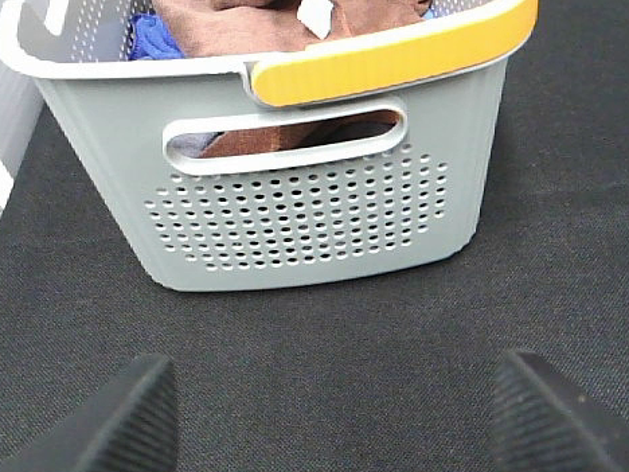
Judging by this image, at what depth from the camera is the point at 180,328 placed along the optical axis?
430mm

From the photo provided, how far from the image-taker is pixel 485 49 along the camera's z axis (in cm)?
29.9

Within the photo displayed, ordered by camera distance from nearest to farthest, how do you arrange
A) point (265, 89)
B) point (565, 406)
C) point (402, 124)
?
point (565, 406) → point (265, 89) → point (402, 124)

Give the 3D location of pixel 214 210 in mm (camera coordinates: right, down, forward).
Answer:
(-56, -14, 372)

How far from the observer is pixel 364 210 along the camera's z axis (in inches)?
15.00

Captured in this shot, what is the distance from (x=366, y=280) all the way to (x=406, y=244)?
4.3 cm

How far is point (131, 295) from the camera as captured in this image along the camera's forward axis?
45.1 cm

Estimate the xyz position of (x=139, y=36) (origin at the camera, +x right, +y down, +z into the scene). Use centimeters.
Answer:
(-13.6, -15.4, 51.8)

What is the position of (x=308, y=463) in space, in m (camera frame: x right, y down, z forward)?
(-0.003, 0.124, 0.366)

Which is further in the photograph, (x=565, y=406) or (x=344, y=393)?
(x=344, y=393)

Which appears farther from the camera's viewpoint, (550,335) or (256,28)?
(256,28)

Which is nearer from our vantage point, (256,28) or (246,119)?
(246,119)

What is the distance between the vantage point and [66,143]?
557 mm

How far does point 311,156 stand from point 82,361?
20.3 centimetres

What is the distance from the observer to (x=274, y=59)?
288 millimetres

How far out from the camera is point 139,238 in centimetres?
39.9

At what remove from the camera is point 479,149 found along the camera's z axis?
0.367m

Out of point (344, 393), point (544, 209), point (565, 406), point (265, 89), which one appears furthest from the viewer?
point (544, 209)

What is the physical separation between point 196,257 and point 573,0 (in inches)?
17.42

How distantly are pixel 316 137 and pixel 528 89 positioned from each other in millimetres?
244

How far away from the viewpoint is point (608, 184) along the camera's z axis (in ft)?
1.539

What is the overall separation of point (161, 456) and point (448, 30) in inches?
9.19

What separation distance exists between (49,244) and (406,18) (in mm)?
316
